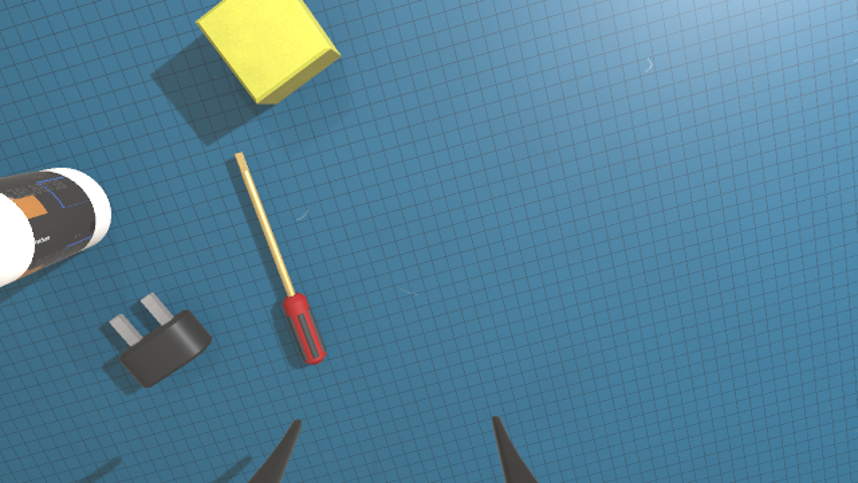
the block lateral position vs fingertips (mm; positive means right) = -58
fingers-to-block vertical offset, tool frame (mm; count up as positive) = +129
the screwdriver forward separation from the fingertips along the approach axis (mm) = 120
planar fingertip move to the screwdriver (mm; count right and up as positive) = -63, +0
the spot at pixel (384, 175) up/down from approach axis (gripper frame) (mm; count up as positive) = +68
